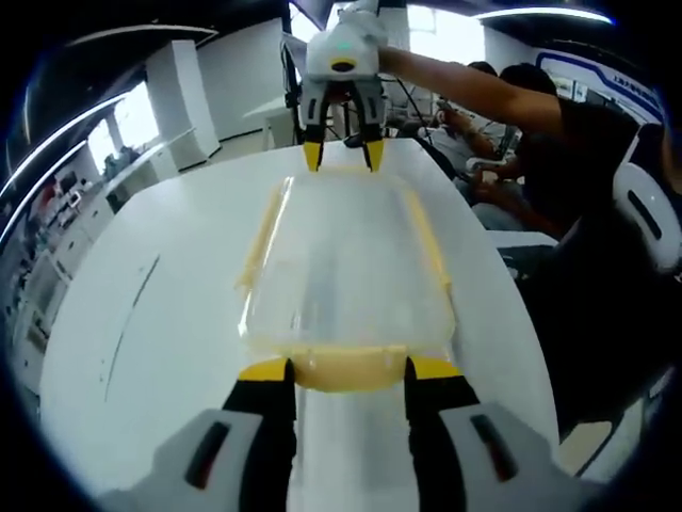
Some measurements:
In camera coordinates, the near-end yellow latch at column 345, row 365 has a depth of 4.1 in.
The camera sees point column 501, row 149 at a depth of 32.6 in.
Between point column 452, row 152 and point column 182, row 381, the one that lies farther from the camera is point column 452, row 152.
The distance between the lens and point column 209, row 92 is 123.4 in.
The nearer to the camera, of point column 452, row 110 and point column 401, row 398, is point column 401, row 398.
